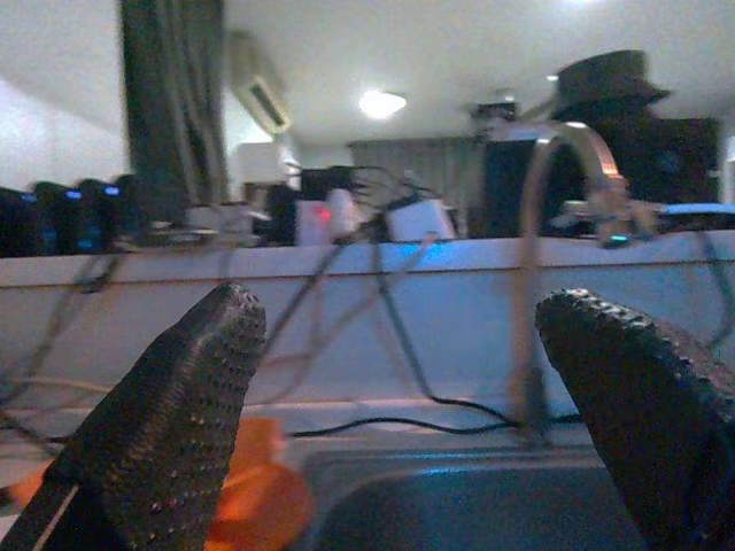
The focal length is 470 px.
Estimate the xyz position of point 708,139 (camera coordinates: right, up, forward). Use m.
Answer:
(0.455, 0.183, 0.615)

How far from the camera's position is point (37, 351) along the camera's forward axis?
595mm

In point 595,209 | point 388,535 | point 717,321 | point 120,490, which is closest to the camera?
point 120,490

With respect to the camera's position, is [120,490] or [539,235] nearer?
[120,490]

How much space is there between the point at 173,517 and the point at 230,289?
4.3cm

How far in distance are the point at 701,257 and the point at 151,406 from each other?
643mm

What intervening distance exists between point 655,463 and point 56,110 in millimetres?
1285

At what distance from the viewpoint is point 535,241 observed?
520 millimetres

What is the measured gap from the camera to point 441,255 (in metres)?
0.553

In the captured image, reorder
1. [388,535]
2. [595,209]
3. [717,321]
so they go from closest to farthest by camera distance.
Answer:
1. [595,209]
2. [388,535]
3. [717,321]

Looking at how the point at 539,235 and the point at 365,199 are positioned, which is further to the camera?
the point at 365,199

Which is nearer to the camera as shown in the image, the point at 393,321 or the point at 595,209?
the point at 595,209

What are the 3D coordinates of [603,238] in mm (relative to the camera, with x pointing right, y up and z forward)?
(170, 27, 335)

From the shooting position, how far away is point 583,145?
14.72 inches

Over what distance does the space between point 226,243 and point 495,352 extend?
354 mm

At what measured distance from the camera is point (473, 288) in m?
0.563

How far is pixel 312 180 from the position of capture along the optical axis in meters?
0.628

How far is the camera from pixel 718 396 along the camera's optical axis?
0.059m

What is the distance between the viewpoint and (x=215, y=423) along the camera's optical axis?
75mm

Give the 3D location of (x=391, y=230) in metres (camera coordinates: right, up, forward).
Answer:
(0.025, 0.054, 0.551)

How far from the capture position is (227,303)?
0.088 metres

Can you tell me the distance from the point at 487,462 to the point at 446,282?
0.678 feet

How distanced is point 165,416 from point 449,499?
1.602 ft
